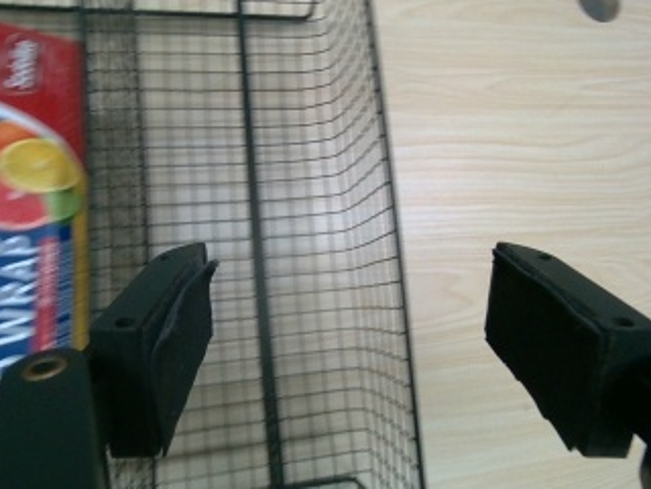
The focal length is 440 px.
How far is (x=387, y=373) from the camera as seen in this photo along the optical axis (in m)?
0.338

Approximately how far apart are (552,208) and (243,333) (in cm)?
28.4

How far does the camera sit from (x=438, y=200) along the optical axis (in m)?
0.366

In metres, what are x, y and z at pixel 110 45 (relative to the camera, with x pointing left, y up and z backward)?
(0.158, 0.146, -0.316)

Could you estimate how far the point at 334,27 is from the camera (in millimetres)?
361

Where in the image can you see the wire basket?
[322, 253]

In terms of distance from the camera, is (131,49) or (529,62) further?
(529,62)

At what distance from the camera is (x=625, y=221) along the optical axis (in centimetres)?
40.9

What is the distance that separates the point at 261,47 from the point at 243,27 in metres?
0.049

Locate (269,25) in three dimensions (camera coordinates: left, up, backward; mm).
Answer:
(45, 173, -347)

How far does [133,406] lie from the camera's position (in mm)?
69

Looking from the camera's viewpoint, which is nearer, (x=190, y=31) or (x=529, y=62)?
(x=190, y=31)

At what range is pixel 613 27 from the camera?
43.3 cm

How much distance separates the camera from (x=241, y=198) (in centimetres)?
32.6

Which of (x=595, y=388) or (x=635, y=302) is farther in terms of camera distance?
(x=635, y=302)

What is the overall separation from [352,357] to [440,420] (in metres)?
0.085

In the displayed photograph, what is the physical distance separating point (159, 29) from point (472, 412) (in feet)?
1.246

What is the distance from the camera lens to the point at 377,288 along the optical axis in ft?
1.125
